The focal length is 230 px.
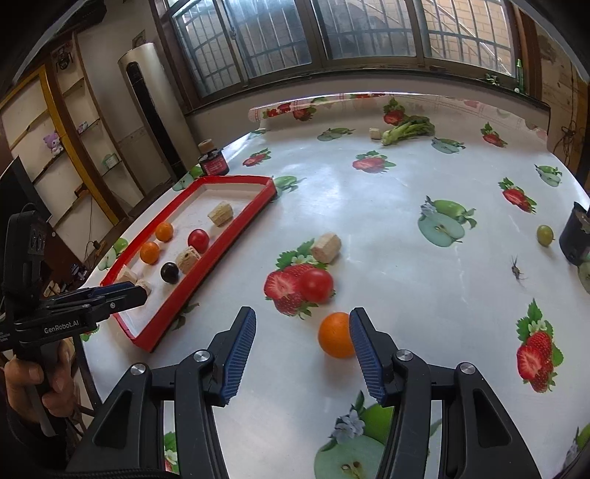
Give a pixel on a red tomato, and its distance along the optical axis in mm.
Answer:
(316, 285), 194 mm

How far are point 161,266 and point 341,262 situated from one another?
0.268 metres

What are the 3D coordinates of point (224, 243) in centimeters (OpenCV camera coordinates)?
(-9.6, -1.3, 27.5)

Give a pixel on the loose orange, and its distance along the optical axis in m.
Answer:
(336, 334), 0.157 m

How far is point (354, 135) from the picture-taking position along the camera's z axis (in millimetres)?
464

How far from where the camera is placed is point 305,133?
1.751 ft

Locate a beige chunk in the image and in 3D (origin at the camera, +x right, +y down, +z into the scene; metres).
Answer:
(325, 248), at (0.025, -0.006, 0.224)

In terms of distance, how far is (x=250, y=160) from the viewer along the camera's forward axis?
0.494 m

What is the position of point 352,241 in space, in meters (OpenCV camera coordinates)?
(0.058, -0.014, 0.250)

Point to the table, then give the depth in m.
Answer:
(387,221), 0.257 m

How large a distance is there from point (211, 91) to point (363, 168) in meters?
2.137

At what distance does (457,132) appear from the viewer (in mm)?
389

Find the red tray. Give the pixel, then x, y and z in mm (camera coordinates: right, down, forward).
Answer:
[198, 271], at (-120, 20, 245)

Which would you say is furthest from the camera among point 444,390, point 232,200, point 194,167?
point 194,167

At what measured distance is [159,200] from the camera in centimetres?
44.2

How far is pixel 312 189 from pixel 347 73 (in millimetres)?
1149

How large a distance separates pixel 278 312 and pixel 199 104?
2299mm

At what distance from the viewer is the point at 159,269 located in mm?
300

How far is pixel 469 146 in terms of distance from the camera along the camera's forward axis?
1.136ft

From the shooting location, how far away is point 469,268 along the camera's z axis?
0.186 meters

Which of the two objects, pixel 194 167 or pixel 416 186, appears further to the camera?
pixel 194 167

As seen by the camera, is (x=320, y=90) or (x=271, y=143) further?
(x=320, y=90)
